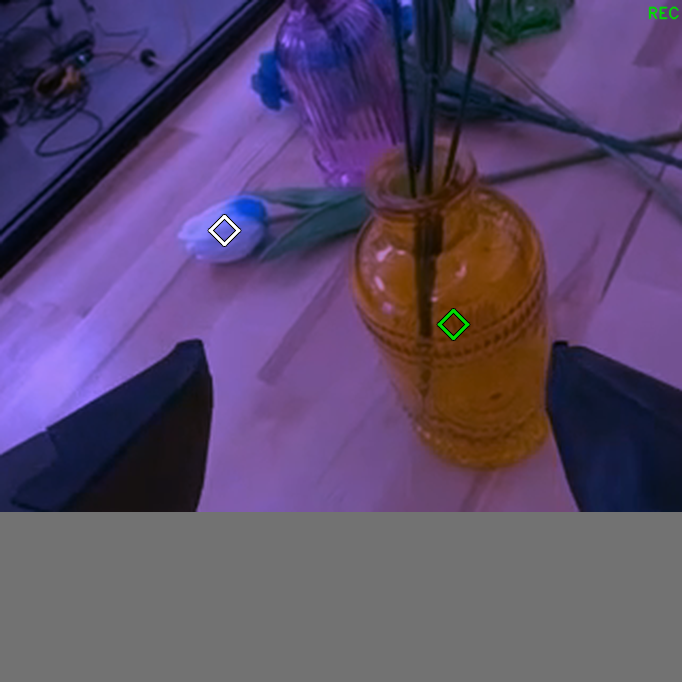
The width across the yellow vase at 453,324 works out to 6.0 cm.
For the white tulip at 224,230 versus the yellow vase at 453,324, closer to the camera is the yellow vase.
